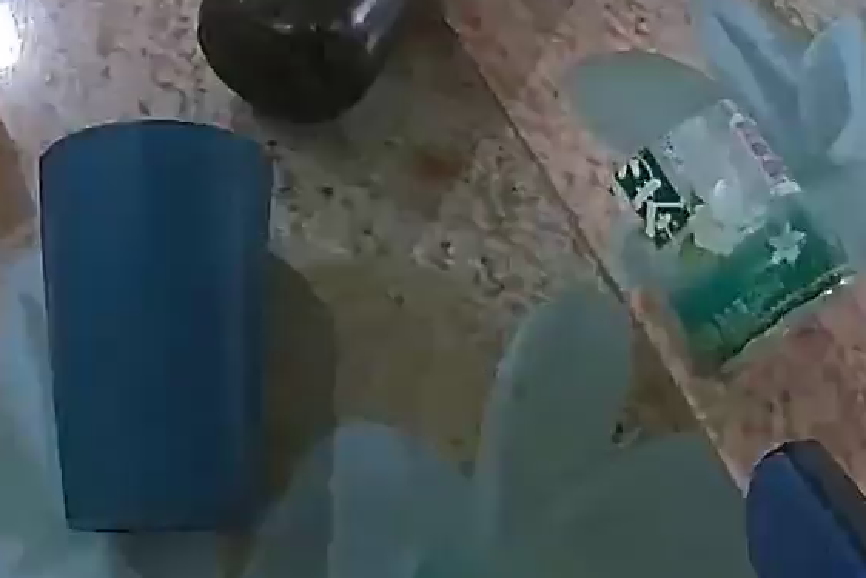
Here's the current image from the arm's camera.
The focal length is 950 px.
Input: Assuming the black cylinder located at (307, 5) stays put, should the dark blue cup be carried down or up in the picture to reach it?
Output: up
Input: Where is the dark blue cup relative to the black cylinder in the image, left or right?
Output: left
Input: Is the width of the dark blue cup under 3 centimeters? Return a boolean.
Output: false
